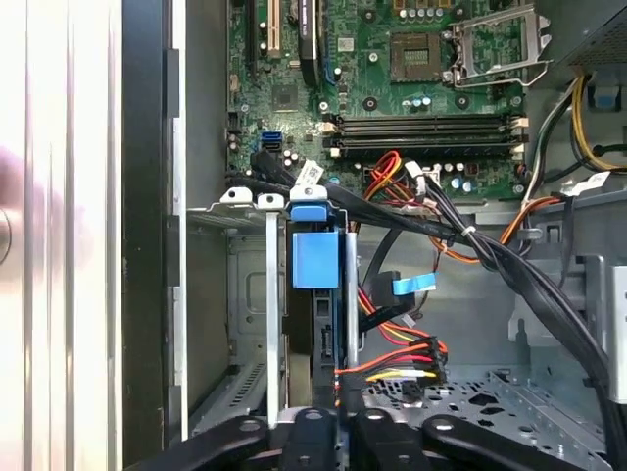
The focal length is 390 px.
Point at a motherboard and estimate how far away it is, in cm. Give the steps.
Location: (338, 83)
Edges: (228, 101), (523, 101)
Apparent size = 523 - 228 = 295 px
Actual size ≈ 24.3 cm
Distance = focal length × actual size / apparent size = 390 × 24.3 / 295 = 32.1 cm
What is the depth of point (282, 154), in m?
0.32
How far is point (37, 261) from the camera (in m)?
0.36
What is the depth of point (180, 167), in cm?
17.5
